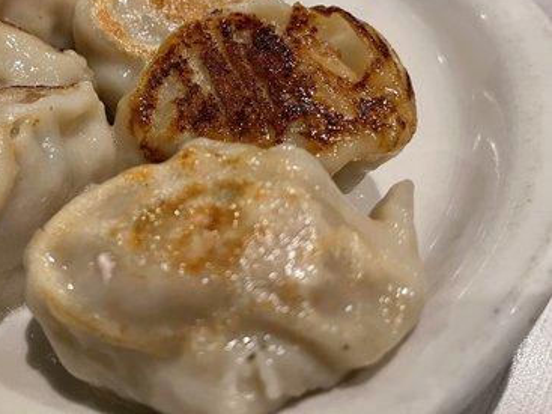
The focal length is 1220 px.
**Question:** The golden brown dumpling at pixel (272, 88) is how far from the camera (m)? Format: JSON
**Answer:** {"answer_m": 0.268}

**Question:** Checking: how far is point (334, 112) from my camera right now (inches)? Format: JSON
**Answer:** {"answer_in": 10.5}

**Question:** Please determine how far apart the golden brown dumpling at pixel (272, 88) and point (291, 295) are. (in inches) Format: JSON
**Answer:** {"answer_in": 2.1}

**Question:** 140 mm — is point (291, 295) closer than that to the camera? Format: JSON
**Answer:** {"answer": false}

